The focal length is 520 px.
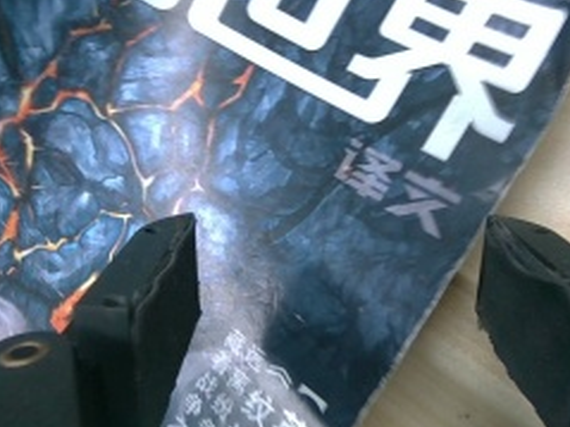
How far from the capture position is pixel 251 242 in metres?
0.13

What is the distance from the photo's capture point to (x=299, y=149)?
0.425 ft

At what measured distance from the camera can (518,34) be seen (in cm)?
11.2

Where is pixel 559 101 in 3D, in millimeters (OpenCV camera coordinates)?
(58, -24, 108)

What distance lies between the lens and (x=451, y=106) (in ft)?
0.38

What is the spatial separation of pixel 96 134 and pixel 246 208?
5.1 centimetres

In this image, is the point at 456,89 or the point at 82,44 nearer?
the point at 456,89

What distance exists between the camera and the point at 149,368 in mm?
72

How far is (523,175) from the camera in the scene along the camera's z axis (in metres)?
0.12

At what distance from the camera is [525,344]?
0.250ft

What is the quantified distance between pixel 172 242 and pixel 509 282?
5.4 centimetres

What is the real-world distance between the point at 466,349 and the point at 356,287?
2.6 centimetres

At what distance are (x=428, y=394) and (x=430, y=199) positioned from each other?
4.2 cm

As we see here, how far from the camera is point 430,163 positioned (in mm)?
116

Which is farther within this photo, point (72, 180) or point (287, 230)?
point (72, 180)

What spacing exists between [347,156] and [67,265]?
0.08 metres

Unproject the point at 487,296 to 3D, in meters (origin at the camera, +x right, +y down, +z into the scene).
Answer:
(0.035, 0.014, 0.088)

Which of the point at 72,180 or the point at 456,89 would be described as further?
the point at 72,180

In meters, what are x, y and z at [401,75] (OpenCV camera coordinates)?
(0.028, -0.033, 0.122)

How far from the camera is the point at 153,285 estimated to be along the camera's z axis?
0.07 m
